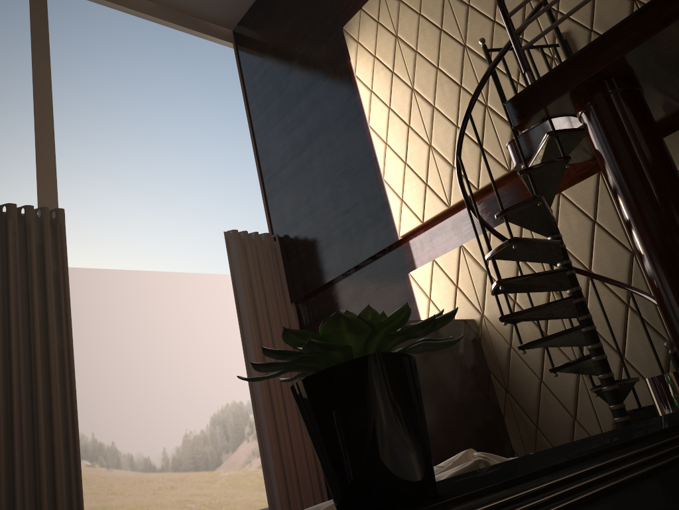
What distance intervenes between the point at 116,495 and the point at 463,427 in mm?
3251

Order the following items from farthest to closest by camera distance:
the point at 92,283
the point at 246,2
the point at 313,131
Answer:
the point at 246,2, the point at 313,131, the point at 92,283

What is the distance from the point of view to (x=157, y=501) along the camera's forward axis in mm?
5456

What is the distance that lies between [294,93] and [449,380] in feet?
12.8

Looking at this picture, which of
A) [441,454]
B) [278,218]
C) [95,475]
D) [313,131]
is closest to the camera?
[441,454]

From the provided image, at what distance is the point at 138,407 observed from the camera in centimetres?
569

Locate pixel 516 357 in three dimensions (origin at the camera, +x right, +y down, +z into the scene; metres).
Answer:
(1.28, 0.74, 4.27)

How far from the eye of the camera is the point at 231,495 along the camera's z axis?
5925 mm

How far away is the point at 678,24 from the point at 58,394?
470 centimetres

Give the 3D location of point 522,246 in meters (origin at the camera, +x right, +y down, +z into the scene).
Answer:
(1.02, -0.05, 3.28)

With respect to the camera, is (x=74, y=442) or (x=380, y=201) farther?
(x=380, y=201)

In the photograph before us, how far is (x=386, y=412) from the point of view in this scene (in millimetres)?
580

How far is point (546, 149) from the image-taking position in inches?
132

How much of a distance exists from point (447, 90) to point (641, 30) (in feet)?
7.48

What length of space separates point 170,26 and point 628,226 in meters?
6.49

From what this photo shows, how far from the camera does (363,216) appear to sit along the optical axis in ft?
18.5

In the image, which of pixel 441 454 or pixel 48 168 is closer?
pixel 441 454

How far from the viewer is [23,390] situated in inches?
178

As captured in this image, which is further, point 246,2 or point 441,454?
point 246,2

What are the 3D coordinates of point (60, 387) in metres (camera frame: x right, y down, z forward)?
(-2.22, 1.05, 4.68)

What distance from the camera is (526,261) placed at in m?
3.46

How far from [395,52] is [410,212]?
152 cm

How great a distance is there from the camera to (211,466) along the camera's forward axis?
19.4ft
